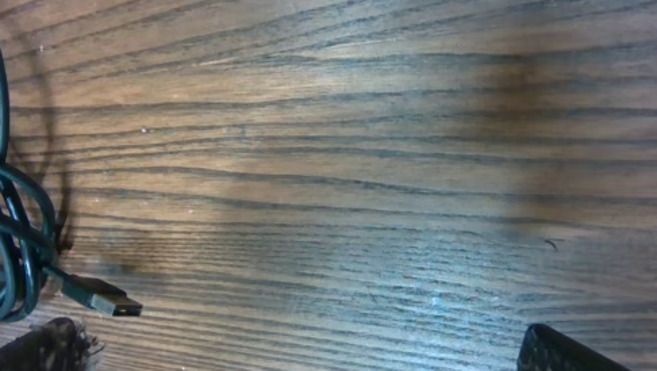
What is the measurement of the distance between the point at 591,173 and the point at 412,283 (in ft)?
0.185

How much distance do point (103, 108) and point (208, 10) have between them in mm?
54

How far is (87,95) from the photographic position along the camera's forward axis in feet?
0.479

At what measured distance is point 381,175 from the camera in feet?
0.415

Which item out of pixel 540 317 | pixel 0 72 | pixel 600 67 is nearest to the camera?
pixel 600 67

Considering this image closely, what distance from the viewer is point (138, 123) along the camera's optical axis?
144 millimetres

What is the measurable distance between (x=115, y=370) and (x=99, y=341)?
0.59 inches

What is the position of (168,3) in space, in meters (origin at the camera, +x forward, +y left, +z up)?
(0.127, 0.048, 0.054)

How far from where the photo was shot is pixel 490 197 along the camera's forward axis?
0.120 meters

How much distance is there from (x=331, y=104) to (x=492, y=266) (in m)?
0.064

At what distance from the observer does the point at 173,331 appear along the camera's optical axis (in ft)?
0.563

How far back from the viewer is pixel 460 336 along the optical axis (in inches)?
5.36

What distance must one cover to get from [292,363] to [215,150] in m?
0.082

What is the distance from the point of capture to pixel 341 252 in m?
0.138

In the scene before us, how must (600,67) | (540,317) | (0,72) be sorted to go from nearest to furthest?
1. (600,67)
2. (540,317)
3. (0,72)

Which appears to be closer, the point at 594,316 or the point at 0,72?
the point at 594,316

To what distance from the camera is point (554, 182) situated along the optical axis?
0.374 ft

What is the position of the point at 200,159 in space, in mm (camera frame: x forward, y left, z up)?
(142, 42, 9)

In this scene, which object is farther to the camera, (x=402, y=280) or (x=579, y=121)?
(x=402, y=280)

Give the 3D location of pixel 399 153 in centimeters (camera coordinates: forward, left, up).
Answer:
(12.3, -2.0, 0.9)

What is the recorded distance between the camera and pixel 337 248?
13.8 cm

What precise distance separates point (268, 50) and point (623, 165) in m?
0.096

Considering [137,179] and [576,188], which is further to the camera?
[137,179]
